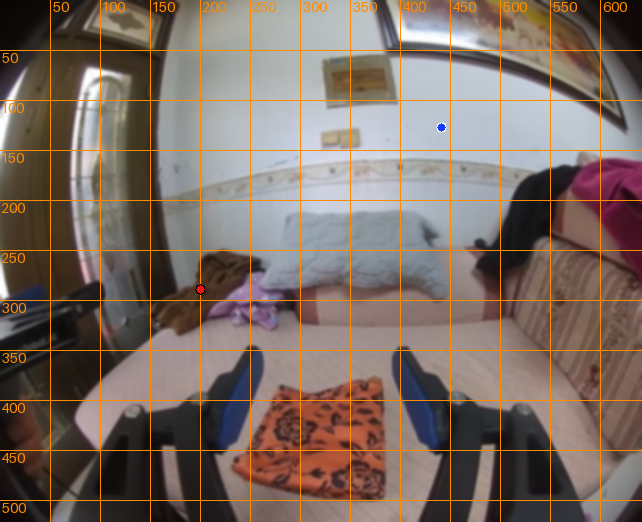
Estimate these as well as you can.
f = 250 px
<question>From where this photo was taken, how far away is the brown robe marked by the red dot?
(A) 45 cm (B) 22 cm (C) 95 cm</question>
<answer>C</answer>
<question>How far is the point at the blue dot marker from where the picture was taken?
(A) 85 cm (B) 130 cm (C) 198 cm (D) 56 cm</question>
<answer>A</answer>
